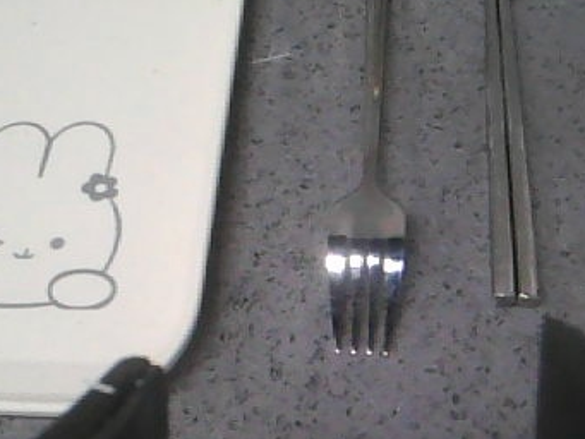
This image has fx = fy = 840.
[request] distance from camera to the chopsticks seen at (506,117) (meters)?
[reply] 0.290 m
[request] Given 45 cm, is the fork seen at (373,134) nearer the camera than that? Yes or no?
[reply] yes
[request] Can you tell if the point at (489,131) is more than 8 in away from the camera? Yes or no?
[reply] yes
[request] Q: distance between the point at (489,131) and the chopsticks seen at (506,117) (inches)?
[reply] 0.3 in
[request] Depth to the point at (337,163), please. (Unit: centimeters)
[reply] 28.7 cm
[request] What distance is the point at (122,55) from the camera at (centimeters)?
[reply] 31.5 cm
